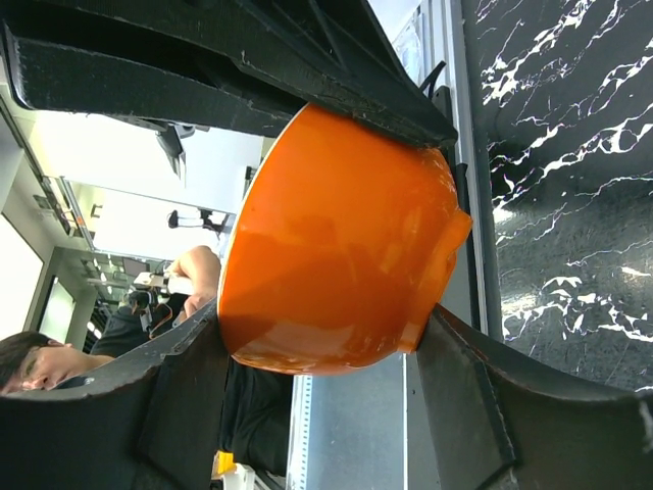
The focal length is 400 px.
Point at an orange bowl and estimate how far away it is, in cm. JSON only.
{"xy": [350, 230], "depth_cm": 11.1}
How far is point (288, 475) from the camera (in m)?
0.820
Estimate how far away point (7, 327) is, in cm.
380.3
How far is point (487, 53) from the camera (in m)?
0.474
